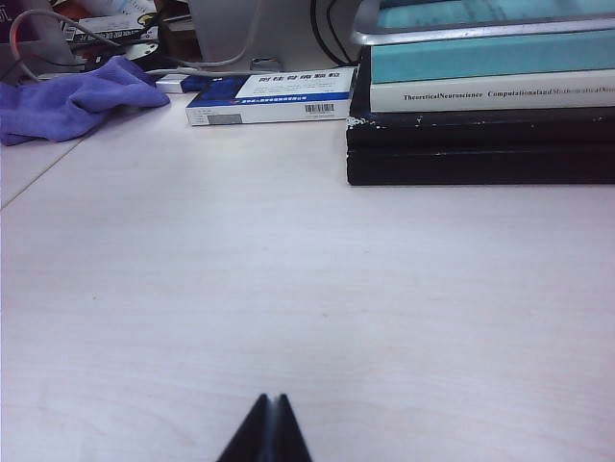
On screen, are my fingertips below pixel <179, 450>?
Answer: No.
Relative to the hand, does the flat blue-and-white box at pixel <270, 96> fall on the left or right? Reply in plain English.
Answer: In this image, the flat blue-and-white box at pixel <270, 96> sits on the gripper's left.
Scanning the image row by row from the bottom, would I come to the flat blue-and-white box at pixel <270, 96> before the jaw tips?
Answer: No.
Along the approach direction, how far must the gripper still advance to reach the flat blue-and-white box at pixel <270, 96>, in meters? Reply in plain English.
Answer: The approach depth from the fingertips to the flat blue-and-white box at pixel <270, 96> is about 0.432 meters.
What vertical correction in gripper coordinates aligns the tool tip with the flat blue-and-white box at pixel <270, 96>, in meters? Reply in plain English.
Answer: The TCP, moving up or down in the end effector's frame to center on the flat blue-and-white box at pixel <270, 96>, needs to go 0.048 meters down.
